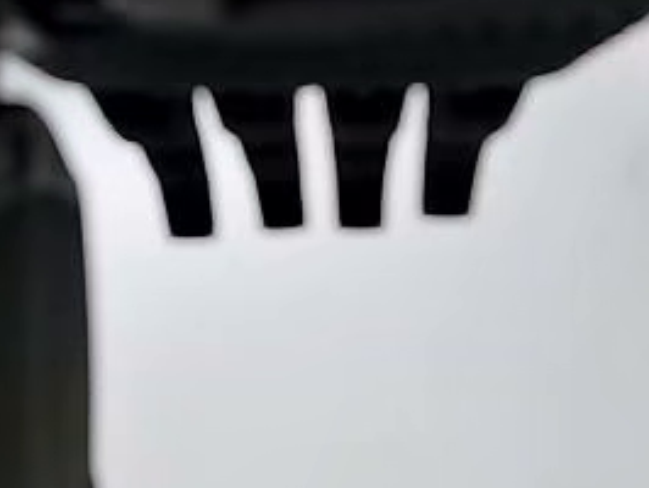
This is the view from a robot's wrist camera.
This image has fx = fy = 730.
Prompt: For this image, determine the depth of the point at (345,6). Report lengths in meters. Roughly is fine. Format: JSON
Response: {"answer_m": 0.06}

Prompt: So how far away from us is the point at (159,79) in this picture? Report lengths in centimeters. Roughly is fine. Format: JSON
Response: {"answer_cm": 7}

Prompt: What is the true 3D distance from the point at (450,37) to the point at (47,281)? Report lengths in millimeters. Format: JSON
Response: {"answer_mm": 42}

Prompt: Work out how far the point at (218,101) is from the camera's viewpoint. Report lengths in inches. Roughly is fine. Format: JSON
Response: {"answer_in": 4}

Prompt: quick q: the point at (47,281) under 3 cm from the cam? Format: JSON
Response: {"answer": false}

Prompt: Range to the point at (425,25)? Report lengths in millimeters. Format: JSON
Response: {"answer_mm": 63}

